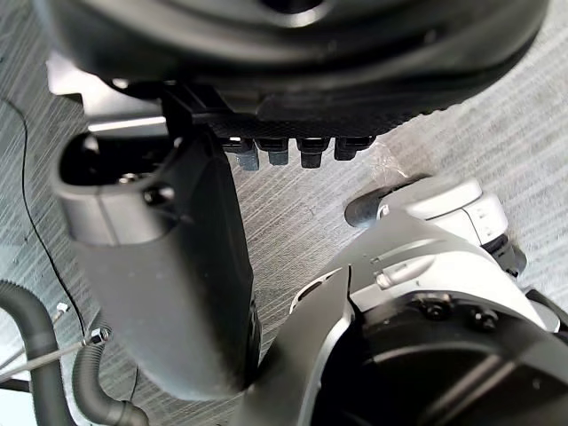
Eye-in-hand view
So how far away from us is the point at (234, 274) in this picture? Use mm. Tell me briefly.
The depth is 67mm.
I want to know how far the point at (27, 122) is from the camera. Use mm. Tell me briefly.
879mm, roughly.
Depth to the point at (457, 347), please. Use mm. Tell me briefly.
That's 77mm.
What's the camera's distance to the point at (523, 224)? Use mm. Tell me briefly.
About 536mm.
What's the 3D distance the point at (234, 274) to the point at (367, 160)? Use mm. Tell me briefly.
Just about 557mm.
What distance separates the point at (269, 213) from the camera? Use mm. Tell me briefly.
Approximately 670mm.
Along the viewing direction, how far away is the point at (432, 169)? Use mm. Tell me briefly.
Around 550mm.
